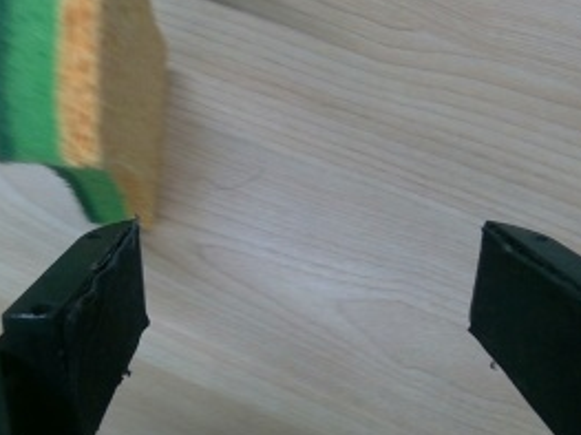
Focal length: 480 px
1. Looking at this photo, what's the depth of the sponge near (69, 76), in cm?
9.9 cm
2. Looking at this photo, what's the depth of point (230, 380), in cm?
17.7 cm
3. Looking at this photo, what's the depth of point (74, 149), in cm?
10.2 cm
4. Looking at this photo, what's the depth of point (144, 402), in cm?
17.3 cm
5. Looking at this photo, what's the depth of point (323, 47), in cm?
21.6 cm
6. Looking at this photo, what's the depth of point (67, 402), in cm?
6.7 cm
